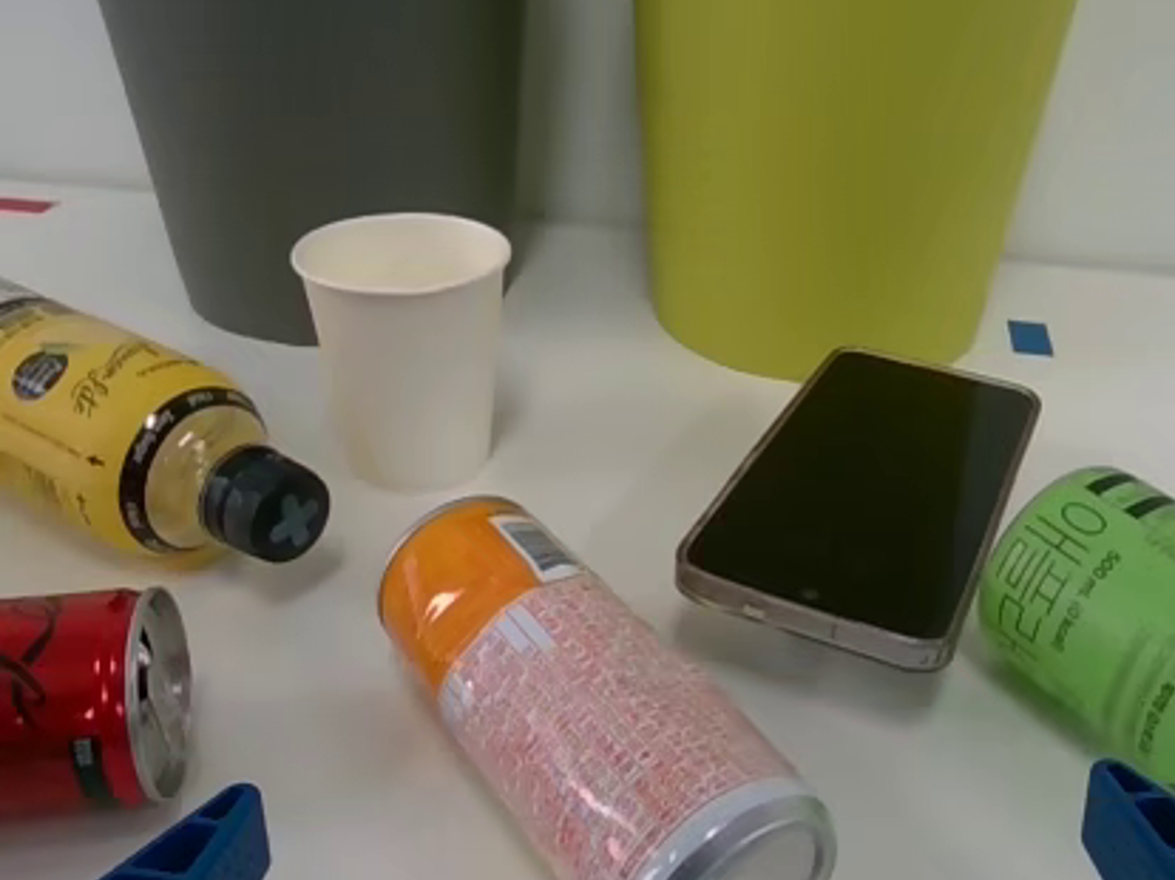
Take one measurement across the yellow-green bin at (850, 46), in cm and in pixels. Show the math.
Real size ≈ 16.7 cm
Edge pixels: (637, 62), (1048, 85)
Size in the image = √((1048 − 637)² + (85 − 62)²) = 412 px
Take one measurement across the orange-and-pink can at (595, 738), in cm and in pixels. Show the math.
Real size ≈ 5.3 cm
Edge pixels: (509, 811), (687, 662)
Size in the image = √((687 − 509)² + (811 − 662)²) = 232 px
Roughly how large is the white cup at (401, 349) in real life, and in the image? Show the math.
Real size ≈ 9.9 cm
Edge pixels: (401, 214), (401, 489)
Size in the image = 489 − 214 = 275 px
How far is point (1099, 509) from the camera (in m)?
0.293
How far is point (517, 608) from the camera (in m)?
0.268
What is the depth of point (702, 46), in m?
0.422
